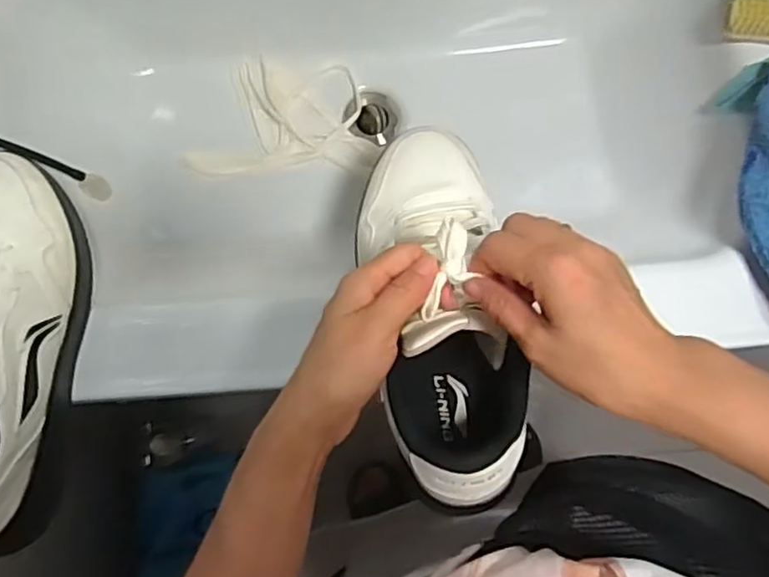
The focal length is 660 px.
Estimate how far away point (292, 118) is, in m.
0.642
